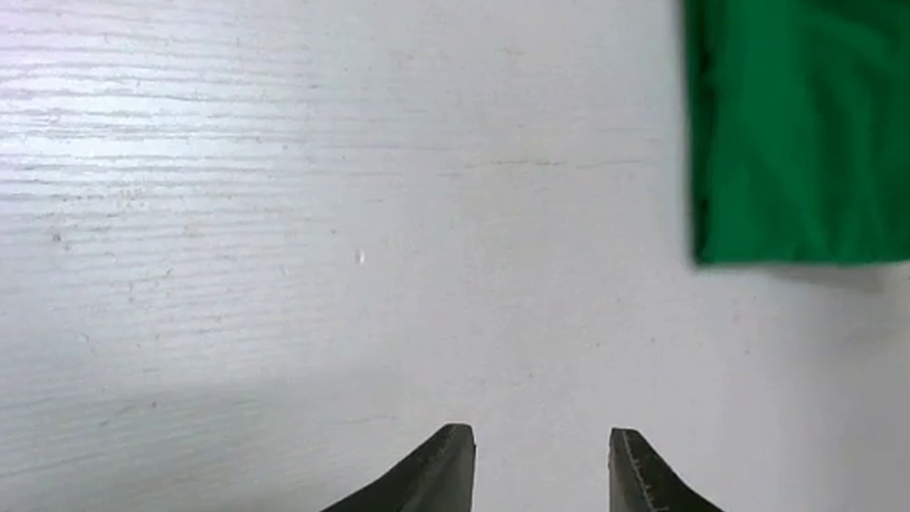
How far does the green t-shirt near (849, 104) sit to either side of the jaws, in centimetres? 15.7 to the right
Tell me whether the jaws would still fall short of the green t-shirt near (849, 104) once pushed 10 cm along their axis. Yep
